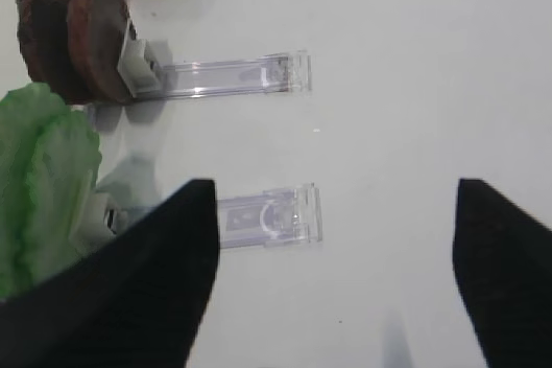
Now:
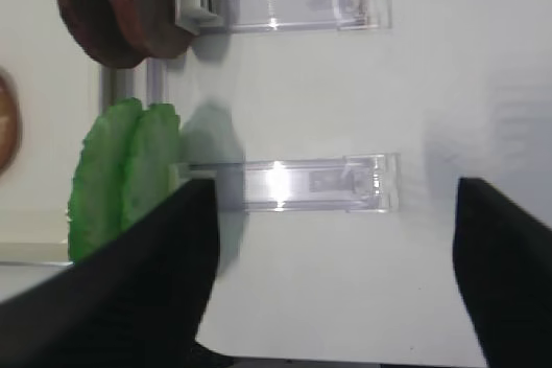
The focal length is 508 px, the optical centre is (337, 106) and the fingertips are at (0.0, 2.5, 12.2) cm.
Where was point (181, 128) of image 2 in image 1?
[100, 177]
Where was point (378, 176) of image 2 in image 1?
[298, 206]
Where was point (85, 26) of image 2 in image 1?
[37, 43]
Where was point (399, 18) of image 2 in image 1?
[318, 82]
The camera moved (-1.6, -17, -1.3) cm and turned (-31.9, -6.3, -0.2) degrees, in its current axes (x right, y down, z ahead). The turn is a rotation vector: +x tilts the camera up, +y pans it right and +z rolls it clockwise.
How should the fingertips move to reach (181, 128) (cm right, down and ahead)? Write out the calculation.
In image 1: (100, 177)
Lens distortion: small
With the camera's turn undone = (100, 177) rotated by (31.9, 6.3, 0.2) degrees = (150, -117)
Disparity in y = -117 - 128 = -245 px
Pixels from centre = -117 - 106 = -223 px
Depth = (focal length * move down - pixels from centre * move ahead) / disparity = (508 * (-17) - (-223) * (-1.3)) / (-245) = (-8636 - 289.9) / (-245) = -8925.9 / (-245) = 36.4 cm
Right of the camera = (x - centre x) * depth / focal length = (181 - 337) * 36.4 / 508 = -11.2 cm
Down from the camera = (y - centre y) * depth / focal length = (128 - 106) * 36.4 / 508 = 1.6 cm
Offset = (right, down, depth) - fingertips = (-11.2, 1.6, 36.4) - (0.0, 2.5, 12.2) = (-11.2, -0.9, 24.2) cm
Between the fingers? no
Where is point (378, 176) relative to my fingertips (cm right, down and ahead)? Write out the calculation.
In image 1: (298, 206)
Lens distortion: small
With the camera's turn undone = (298, 206) rotated by (31.9, 6.3, 0.2) degrees = (355, -87)
Disparity in y = -87 - 176 = -263 px
Pixels from centre = -87 - 106 = -193 px
Depth = (focal length * move down - pixels from centre * move ahead) / disparity = (508 * (-17) - (-193) * (-1.3)) / (-263) = (-8636 - 250.9) / (-263) = -8886.9 / (-263) = 33.8 cm
Right of the camera = (x - centre x) * depth / focal length = (378 - 337) * 33.8 / 508 = 2.7 cm
Down from the camera = (y - centre y) * depth / focal length = (176 - 106) * 33.8 / 508 = 4.7 cm
Offset = (right, down, depth) - fingertips = (2.7, 4.7, 33.8) - (0.0, 2.5, 12.2) = (2.7, 2.2, 21.6) cm
Between the fingers? no
